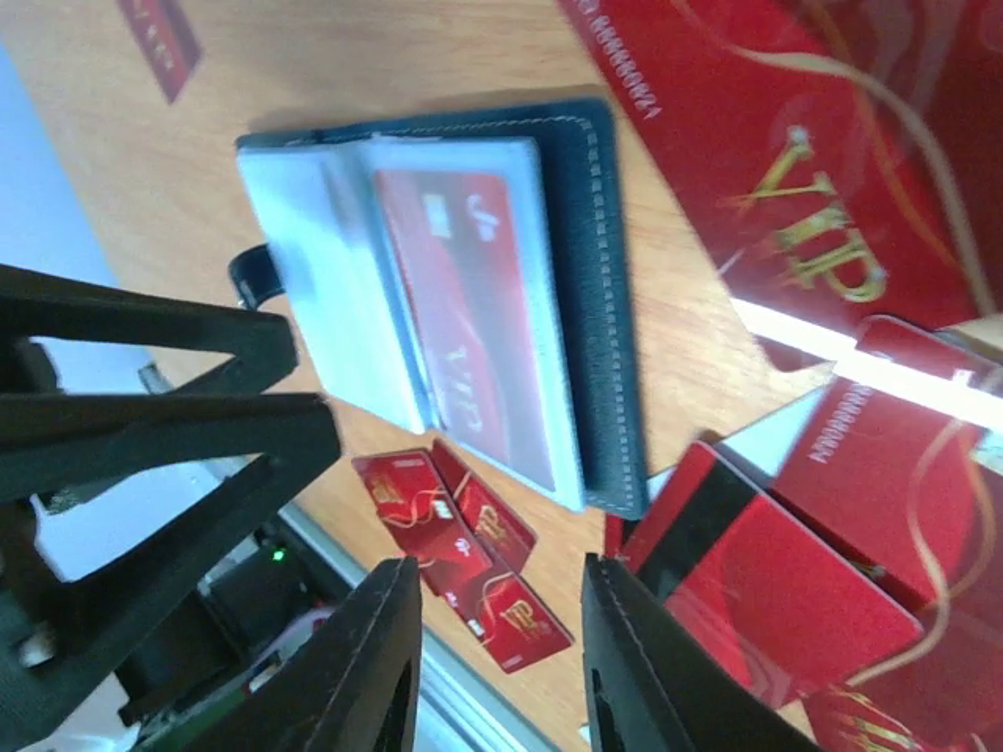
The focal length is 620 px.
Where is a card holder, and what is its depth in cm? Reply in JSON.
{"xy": [572, 133], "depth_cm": 12.0}
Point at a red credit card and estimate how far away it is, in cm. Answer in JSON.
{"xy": [416, 508], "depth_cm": 27.4}
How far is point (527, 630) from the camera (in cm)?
25.3
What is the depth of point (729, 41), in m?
0.09
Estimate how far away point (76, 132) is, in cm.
39.3
